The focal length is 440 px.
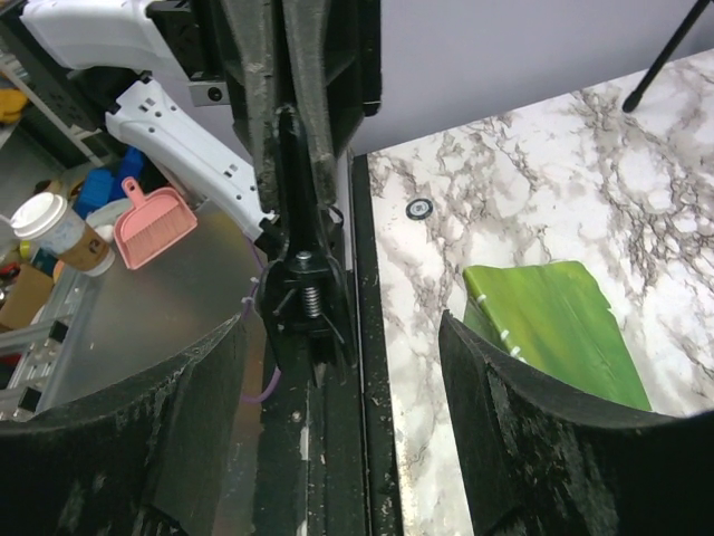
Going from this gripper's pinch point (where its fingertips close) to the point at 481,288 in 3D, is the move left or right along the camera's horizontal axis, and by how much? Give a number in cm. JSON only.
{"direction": "right", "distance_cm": 8.9}

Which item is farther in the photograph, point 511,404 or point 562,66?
point 562,66

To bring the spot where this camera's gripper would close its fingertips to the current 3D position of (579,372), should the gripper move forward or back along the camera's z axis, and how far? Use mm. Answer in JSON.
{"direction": "forward", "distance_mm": 133}

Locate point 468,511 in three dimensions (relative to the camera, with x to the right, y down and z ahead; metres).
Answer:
(0.099, 0.221, 0.398)

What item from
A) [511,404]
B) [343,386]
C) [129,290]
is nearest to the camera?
[511,404]

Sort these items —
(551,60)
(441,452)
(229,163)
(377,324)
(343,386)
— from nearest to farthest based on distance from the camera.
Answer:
(441,452) < (229,163) < (343,386) < (377,324) < (551,60)

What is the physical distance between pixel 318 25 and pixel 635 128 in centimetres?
62.2

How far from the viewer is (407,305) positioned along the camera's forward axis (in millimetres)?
549

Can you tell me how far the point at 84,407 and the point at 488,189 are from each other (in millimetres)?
601

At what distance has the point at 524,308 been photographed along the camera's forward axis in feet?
0.985

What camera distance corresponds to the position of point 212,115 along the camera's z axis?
71.7 cm

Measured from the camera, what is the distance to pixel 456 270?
21.81 inches

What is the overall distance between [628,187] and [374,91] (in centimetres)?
49.3

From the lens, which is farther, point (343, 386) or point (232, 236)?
point (232, 236)

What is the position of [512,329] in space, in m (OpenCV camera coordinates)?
(0.097, 0.038, 0.279)

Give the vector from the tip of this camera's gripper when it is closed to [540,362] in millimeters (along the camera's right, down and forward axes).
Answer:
(116, 37, 117)

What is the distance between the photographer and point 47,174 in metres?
2.765

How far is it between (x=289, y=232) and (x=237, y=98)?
0.076 m

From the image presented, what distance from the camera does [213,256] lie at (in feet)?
2.347

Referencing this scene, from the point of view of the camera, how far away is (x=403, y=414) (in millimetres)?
469

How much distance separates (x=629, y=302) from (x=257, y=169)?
46.8 centimetres

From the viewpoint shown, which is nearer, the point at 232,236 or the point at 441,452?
the point at 441,452

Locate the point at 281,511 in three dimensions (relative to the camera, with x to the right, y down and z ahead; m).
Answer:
(-0.081, 0.249, 0.448)

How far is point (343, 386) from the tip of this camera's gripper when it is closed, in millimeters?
382

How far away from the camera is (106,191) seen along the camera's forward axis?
2.269m

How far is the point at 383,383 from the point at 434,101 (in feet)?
1.534

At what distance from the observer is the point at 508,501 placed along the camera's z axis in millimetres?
80
